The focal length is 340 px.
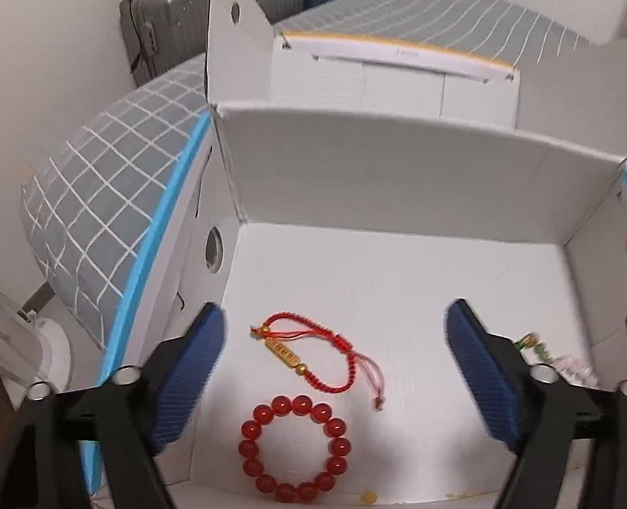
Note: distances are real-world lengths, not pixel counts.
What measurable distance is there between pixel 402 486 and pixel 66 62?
3.126ft

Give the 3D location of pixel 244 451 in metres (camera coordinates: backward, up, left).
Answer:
(-0.192, -0.128, 0.045)

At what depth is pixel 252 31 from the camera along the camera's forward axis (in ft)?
0.898

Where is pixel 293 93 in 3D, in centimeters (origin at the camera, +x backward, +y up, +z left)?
(-39.8, 20.3, 2.7)

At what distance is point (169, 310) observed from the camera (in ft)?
0.542

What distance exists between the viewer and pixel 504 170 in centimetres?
21.9

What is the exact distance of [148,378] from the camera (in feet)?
0.239

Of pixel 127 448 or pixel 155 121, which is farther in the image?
pixel 155 121

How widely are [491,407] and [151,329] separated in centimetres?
14.2

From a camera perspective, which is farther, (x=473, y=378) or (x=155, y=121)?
(x=155, y=121)

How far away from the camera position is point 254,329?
0.243 m

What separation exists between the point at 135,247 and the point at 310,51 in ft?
1.023

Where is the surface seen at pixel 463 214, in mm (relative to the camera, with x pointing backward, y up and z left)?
(-264, 31, -124)

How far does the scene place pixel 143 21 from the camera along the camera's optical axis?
0.533 metres

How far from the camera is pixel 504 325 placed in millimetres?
243

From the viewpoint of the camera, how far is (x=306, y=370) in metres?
0.226

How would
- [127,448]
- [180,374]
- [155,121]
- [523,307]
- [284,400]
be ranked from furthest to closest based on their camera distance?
[155,121], [523,307], [284,400], [180,374], [127,448]

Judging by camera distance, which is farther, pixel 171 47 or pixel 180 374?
pixel 171 47

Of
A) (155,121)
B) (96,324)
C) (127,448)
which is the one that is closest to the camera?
(127,448)

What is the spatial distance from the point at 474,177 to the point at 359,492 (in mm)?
237

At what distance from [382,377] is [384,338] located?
1.18 inches

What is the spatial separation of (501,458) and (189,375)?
0.227 meters

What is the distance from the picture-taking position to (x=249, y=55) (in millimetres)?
278
